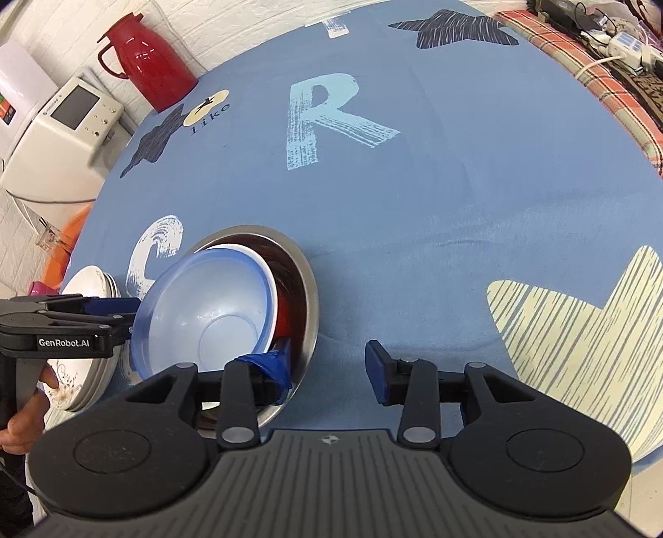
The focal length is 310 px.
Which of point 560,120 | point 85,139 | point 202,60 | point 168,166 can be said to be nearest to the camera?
point 560,120

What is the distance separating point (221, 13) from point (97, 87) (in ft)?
1.439

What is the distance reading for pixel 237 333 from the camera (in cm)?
17.3

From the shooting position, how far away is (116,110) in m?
0.654

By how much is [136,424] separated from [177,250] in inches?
11.40

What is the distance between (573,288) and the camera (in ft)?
0.500

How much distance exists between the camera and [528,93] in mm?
237

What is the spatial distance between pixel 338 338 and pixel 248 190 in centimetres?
19.1

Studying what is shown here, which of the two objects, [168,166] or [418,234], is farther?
[168,166]

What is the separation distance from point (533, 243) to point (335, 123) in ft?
0.770

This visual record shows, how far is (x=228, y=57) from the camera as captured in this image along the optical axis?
64.6 cm

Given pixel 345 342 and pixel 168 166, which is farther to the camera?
pixel 168 166

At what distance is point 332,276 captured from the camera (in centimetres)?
22.2

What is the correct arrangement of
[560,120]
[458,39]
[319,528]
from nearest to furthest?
[319,528]
[560,120]
[458,39]

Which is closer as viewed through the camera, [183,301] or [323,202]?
[183,301]

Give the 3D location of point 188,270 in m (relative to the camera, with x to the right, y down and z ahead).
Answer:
(-0.087, 0.001, 0.176)

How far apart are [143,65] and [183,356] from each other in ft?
2.459

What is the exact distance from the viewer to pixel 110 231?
16.35 inches

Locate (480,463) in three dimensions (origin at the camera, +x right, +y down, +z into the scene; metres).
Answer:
(0.029, 0.037, 0.046)

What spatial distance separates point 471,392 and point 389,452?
33 millimetres

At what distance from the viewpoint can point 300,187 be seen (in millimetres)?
279

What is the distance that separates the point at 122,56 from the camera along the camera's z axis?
487mm

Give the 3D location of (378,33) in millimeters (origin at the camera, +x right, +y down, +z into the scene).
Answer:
(81, -410, 417)
